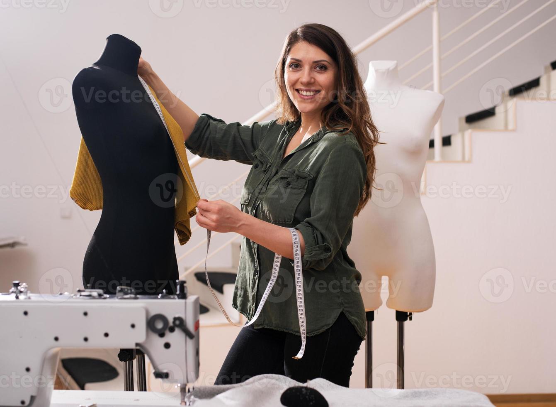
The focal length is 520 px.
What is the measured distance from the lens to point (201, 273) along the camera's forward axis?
418 cm

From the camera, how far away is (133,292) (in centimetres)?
109

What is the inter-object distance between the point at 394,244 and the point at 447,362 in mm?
1501

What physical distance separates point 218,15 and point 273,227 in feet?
12.3

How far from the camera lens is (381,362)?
3293 mm

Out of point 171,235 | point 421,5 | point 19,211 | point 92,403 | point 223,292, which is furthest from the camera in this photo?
point 19,211

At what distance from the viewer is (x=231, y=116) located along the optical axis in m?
4.71

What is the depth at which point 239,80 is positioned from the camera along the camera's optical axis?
15.4 feet

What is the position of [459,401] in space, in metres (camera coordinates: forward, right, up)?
(1.08, 0.38, -0.41)

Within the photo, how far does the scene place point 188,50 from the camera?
461 cm

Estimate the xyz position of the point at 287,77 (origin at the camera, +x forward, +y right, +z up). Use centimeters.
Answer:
(164, 3, 40)

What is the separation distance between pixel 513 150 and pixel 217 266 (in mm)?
2720

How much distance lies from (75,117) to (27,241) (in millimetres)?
1112

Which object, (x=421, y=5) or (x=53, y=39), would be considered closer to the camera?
(x=421, y=5)

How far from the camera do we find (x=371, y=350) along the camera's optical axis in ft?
7.36

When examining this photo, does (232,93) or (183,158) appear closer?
(183,158)

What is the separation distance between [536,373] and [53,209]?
3865 mm

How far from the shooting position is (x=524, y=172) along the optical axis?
312cm

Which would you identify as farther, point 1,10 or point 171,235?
point 1,10

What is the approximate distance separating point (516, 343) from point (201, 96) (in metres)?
3.17

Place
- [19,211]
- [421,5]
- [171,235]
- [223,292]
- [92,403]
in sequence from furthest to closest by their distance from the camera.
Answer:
[19,211] → [223,292] → [421,5] → [171,235] → [92,403]

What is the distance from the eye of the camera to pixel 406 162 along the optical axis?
2.14 metres

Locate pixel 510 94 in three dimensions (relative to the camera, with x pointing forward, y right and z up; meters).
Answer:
(4.42, 1.98, 0.93)
